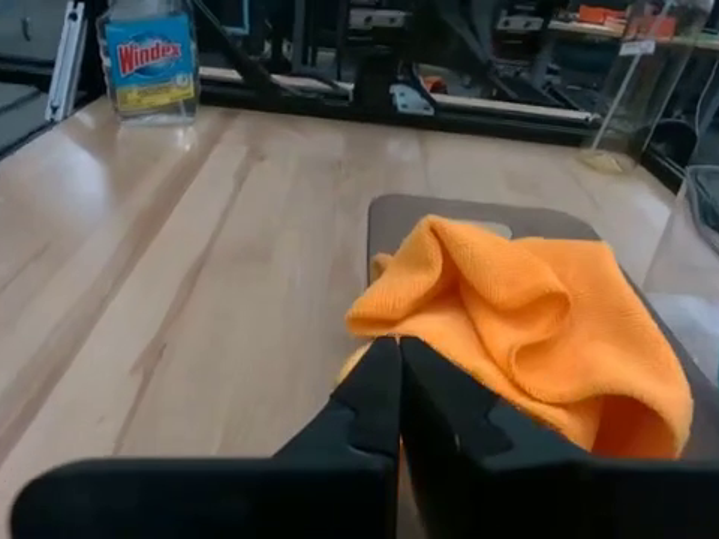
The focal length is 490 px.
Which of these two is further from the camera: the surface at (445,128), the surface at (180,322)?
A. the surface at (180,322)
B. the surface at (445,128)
B
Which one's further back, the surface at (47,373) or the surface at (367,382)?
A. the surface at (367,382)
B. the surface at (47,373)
B
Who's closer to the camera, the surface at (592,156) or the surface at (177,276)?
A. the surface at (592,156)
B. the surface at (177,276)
B
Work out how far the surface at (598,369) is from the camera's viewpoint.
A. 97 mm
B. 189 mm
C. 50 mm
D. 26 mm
B
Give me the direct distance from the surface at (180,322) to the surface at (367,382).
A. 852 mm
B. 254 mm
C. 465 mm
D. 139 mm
B
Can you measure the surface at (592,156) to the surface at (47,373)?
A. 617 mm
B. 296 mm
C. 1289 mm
A
